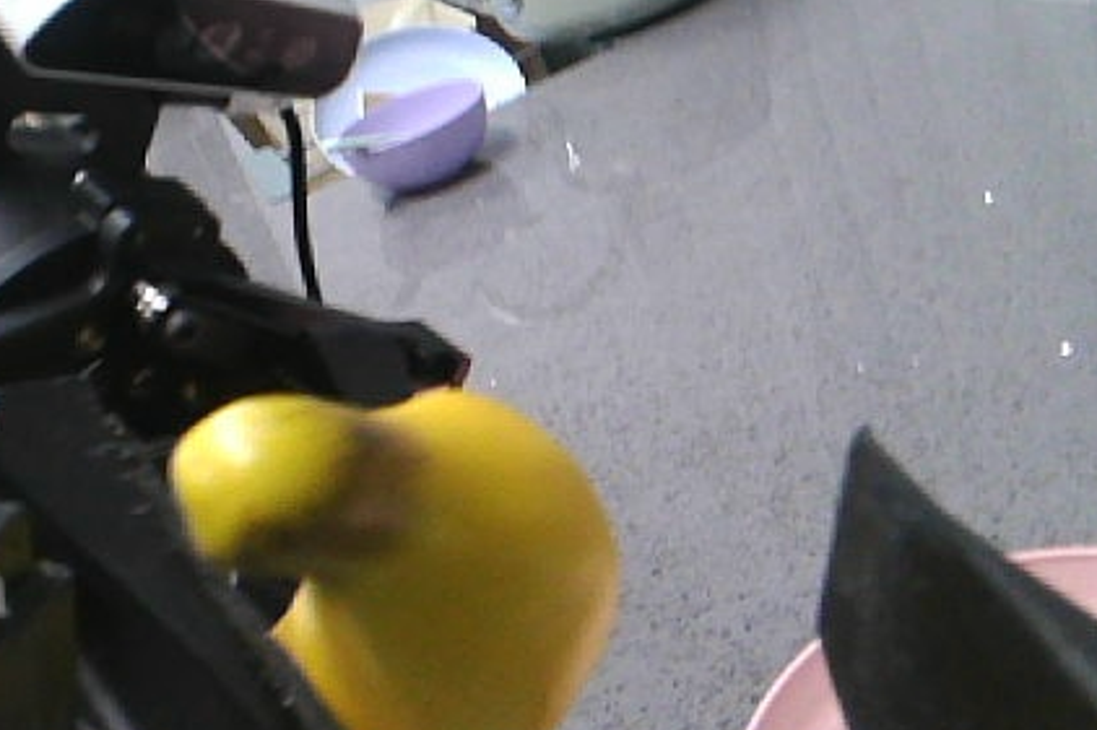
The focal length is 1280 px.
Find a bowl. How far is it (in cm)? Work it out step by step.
Pixel: (425, 133)
Opposite edges: (347, 160), (486, 118)
Span in the image = √((486 - 347)² + (160 - 118)²) = 145 px
Real span ≈ 11.7 cm
Distance = focal length · real span / span in the image = 1280 · 11.7 / 145 = 103.3 cm
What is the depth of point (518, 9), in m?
1.254
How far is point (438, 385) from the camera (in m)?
0.269
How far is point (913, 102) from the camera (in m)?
0.825
